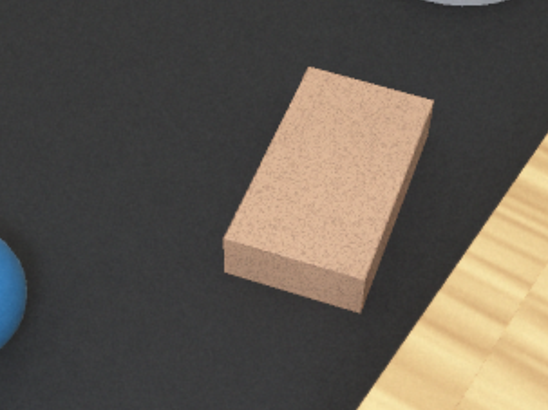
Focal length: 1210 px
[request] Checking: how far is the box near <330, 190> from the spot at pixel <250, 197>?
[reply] About 1.6 inches apart.
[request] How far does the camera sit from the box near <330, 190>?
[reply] It's 24.2 inches away.
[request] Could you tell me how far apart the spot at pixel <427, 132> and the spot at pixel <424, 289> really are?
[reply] 4.1 inches or so.
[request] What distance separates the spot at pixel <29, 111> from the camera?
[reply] Looks like 27.0 inches.
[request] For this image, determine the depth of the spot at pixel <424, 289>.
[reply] Its depth is about 24.1 inches.
